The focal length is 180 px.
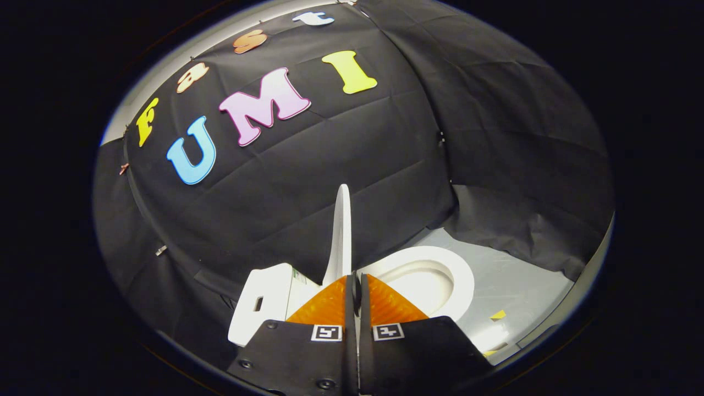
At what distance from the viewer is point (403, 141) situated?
2.851 feet

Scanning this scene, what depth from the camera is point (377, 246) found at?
114.2 centimetres

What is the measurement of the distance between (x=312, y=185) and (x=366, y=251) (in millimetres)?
617

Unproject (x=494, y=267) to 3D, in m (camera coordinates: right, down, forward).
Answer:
(0.826, 0.456, 0.739)

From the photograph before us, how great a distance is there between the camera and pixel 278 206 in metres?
0.83

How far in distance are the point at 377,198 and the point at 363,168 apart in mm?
212

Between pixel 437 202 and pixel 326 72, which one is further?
pixel 437 202

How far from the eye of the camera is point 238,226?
0.80 meters

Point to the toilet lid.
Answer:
(342, 231)

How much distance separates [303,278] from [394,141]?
0.83 m

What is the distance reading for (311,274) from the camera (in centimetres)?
107.4

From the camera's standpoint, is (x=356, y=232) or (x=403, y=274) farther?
(x=356, y=232)

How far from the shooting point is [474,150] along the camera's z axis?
0.78m

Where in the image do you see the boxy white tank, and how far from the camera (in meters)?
(264,300), 0.394 meters

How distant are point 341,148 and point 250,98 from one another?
0.55m

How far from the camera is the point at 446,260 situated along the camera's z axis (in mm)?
506

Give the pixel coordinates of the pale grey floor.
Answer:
(511, 275)

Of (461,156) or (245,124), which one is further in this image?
(461,156)

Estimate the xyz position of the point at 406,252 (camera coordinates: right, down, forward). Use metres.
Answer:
(0.188, 0.223, 0.628)

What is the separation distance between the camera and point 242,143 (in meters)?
0.65
